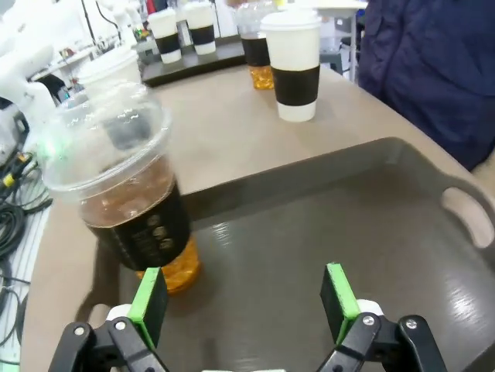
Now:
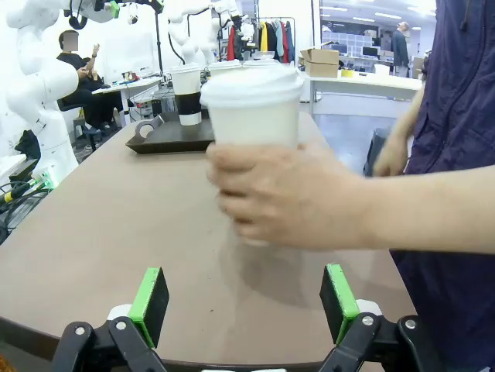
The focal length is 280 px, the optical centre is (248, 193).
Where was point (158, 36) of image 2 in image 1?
[85, 7]
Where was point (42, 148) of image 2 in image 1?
[32, 121]
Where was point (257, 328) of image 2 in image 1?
[331, 146]
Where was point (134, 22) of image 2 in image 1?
[57, 1]
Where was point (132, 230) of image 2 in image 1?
[194, 128]
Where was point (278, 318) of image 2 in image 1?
[339, 139]
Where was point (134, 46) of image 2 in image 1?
[63, 23]
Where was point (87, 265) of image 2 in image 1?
[174, 158]
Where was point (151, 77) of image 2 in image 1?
[85, 48]
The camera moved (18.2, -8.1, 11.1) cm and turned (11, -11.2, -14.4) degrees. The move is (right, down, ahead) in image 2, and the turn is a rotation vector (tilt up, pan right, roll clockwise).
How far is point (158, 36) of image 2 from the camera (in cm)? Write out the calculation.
Match in image 1: (85, 7)
Lens distortion: too large to triangulate
Depth: about 223.2 cm
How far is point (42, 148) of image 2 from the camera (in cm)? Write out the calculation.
Match in image 1: (32, 121)
Lens distortion: too large to triangulate
Depth: about 70.9 cm
